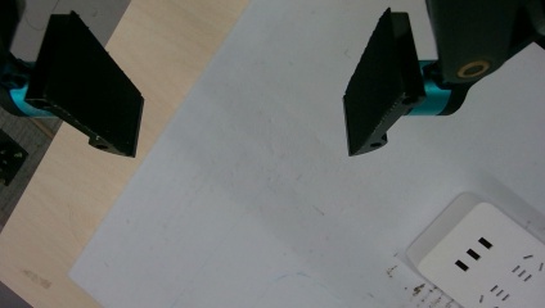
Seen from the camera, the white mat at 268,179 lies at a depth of 29.0 centimetres.
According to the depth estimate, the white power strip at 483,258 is 24.5 centimetres from the camera.
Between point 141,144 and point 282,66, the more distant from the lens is point 141,144.
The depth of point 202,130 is 29.2 centimetres.
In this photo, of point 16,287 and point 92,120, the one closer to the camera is point 92,120.
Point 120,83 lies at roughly 9.3 centimetres from the camera.
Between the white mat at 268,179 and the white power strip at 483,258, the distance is 20.8 centimetres.
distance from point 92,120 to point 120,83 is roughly 1.9 centimetres
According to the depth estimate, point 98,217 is 34.2 centimetres from the camera.
